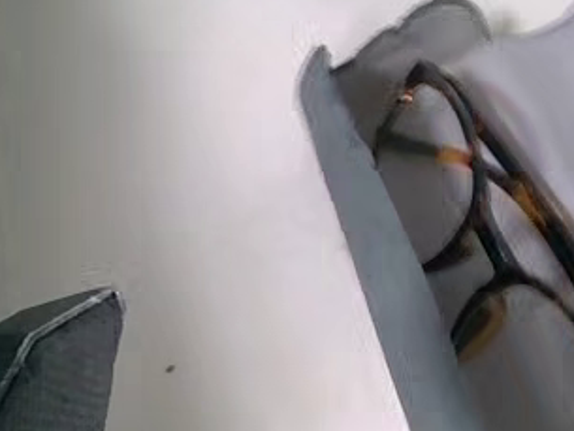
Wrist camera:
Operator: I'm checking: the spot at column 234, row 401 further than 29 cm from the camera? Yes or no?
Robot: No
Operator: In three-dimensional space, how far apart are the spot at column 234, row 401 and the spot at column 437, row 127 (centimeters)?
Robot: 9.9
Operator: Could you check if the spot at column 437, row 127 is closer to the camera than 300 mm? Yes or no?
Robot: Yes
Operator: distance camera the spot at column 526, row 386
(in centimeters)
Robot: 16.9
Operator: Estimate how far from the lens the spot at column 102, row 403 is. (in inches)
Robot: 3.7
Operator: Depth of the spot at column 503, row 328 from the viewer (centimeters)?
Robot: 18.1
